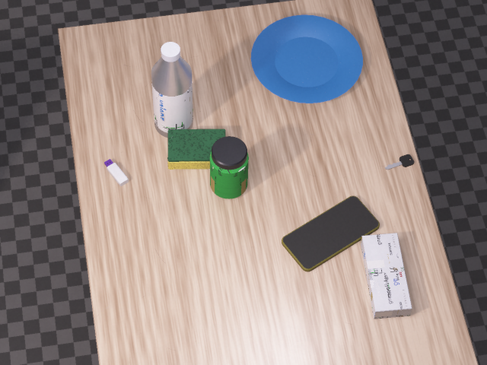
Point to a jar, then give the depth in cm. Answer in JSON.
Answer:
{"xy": [229, 167], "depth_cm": 207.0}

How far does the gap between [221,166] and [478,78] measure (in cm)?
144.8

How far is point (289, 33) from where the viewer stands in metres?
2.329

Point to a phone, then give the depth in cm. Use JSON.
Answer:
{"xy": [329, 233], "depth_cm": 210.8}

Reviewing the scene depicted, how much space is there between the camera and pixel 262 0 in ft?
11.418

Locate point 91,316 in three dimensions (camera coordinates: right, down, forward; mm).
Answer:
(-341, 301, 2969)

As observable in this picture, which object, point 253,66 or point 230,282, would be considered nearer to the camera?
point 230,282

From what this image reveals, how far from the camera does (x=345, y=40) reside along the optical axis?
2318 mm

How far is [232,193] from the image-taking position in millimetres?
2130

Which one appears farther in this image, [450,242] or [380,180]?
[450,242]

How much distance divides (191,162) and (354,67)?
347mm

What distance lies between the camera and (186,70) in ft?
6.888

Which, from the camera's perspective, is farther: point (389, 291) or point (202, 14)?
point (202, 14)

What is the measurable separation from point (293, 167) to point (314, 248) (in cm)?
16.1

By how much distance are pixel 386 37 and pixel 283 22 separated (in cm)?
112.9

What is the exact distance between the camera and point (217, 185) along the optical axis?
212.0 centimetres

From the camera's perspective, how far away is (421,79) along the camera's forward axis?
3.349 metres

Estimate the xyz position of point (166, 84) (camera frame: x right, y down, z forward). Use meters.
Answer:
(-0.122, -0.156, 2.093)

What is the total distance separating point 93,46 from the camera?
2.315m
